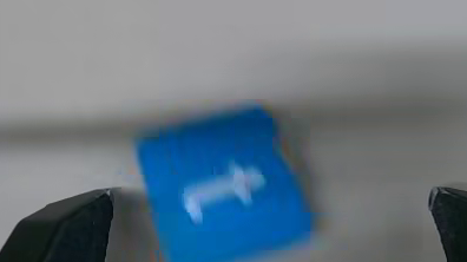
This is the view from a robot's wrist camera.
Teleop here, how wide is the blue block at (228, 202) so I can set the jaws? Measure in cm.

Approximately 2.8 cm.

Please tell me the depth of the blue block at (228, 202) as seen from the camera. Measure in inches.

Approximately 3.6 in.

